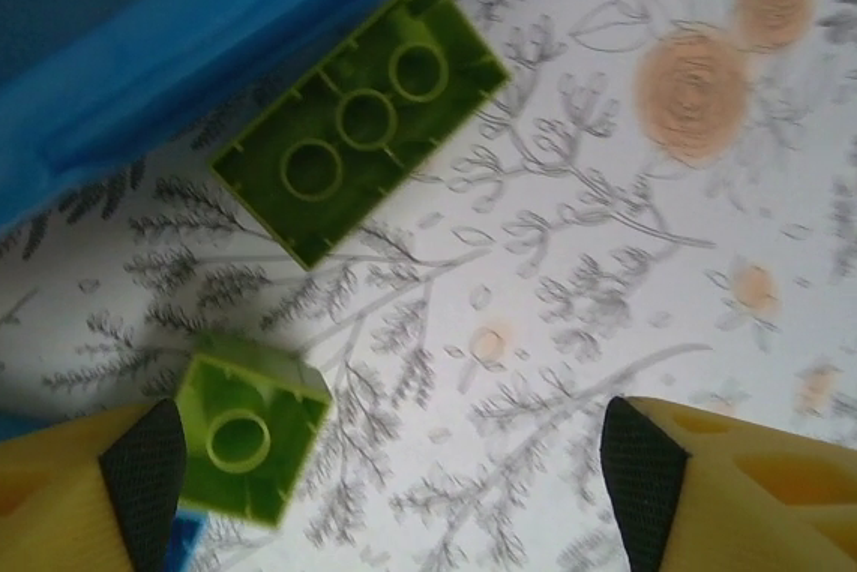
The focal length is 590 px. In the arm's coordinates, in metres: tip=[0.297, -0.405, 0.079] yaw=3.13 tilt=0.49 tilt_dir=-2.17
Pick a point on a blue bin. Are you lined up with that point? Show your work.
Blue bin: at (197, 47)
Going straight down, the gripper lands at: (325, 337)
Offset right in the image: about -0.028 m
Offset up in the image: about 0.059 m
Image right, in the arm's axes = (cos(yaw), sin(yaw)) = (cos(3.13), sin(3.13)) = (-1.000, 0.012)
Image up, in the arm's axes = (-sin(yaw), cos(yaw)) = (-0.012, -1.000)
Move = offset right * image right + offset up * image up = -0.028 * (-1.000, 0.012) + 0.059 * (-0.012, -1.000) = (0.027, -0.059) m
Goal = tip + move = (0.297, -0.405) + (0.027, -0.059) = (0.324, -0.464) m
Length of the move = sqrt(0.027^2 + (-0.059)^2) = 0.065 m
Lined up (within 0.02 m)? 0.065 >= 0.02, so no
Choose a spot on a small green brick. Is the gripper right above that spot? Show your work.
Small green brick: at (249, 430)
Going straight down, the gripper lands at: (325, 337)
Offset right in the image: about -0.021 m
Offset up in the image: about -0.014 m
Image right, in the arm's axes = (cos(yaw), sin(yaw)) = (cos(3.13), sin(3.13)) = (-1.000, 0.012)
Image up, in the arm's axes = (-sin(yaw), cos(yaw)) = (-0.012, -1.000)
Move = offset right * image right + offset up * image up = -0.021 * (-1.000, 0.012) + (-0.014) * (-0.012, -1.000) = (0.021, 0.014) m
Goal = tip + move = (0.297, -0.405) + (0.021, 0.014) = (0.318, -0.391) m
Length of the move = sqrt(0.021^2 + 0.014^2) = 0.025 m
Lined up (within 0.02 m)? 0.025 >= 0.02, so no
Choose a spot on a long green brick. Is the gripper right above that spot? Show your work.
Long green brick: at (362, 122)
Going straight down, the gripper lands at: (325, 337)
Offset right in the image: about 0.006 m
Offset up in the image: about 0.053 m
Image right, in the arm's axes = (cos(yaw), sin(yaw)) = (cos(3.13), sin(3.13)) = (-1.000, 0.012)
Image up, in the arm's axes = (-sin(yaw), cos(yaw)) = (-0.012, -1.000)
Move = offset right * image right + offset up * image up = 0.006 * (-1.000, 0.012) + 0.053 * (-0.012, -1.000) = (-0.007, -0.053) m
Goal = tip + move = (0.297, -0.405) + (-0.007, -0.053) = (0.290, -0.458) m
Length of the move = sqrt((-0.007)^2 + (-0.053)^2) = 0.053 m
Lined up (within 0.02 m)? 0.053 >= 0.02, so no
